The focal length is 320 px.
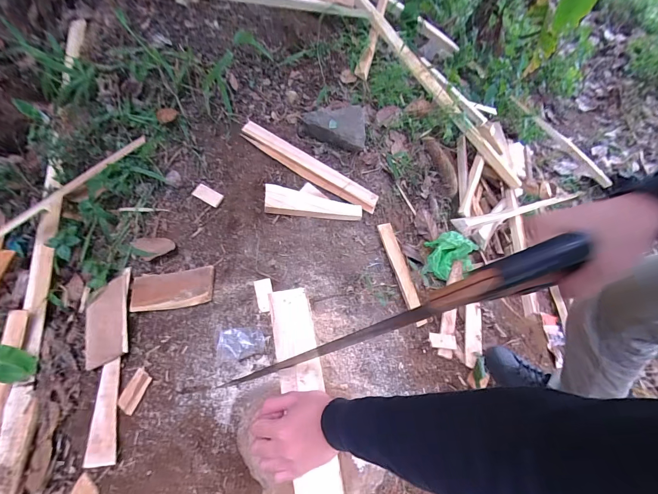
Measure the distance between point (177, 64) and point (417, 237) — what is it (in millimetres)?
833

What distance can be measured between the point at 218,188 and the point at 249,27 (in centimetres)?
53.6

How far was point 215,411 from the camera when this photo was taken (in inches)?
23.96

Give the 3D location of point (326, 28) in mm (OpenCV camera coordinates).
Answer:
(-9, -700, 1035)

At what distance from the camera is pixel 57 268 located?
852mm

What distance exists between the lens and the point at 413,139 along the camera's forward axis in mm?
1089

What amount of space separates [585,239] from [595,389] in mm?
568

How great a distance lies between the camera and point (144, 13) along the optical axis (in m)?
0.915

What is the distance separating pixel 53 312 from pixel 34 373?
152 mm

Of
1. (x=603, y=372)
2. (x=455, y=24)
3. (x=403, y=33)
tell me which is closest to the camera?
(x=603, y=372)

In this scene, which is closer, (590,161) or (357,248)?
(357,248)

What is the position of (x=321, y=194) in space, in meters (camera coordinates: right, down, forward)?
(-0.019, -0.136, 0.831)

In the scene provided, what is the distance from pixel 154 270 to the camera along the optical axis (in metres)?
0.752

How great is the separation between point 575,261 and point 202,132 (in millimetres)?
851

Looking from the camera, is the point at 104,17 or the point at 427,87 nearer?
the point at 104,17

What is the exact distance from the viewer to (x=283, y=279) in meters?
0.731

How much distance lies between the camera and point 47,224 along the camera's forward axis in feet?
2.906

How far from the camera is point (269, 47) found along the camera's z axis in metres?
0.970

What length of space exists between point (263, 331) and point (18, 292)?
2.393 feet

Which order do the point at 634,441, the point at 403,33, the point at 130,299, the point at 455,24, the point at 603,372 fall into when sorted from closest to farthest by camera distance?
the point at 634,441 → the point at 603,372 → the point at 130,299 → the point at 403,33 → the point at 455,24

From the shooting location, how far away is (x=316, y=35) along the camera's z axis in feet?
3.307

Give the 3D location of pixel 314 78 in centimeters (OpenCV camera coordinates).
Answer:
(-4.3, -50.5, 97.1)

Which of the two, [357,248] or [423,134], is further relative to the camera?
[423,134]
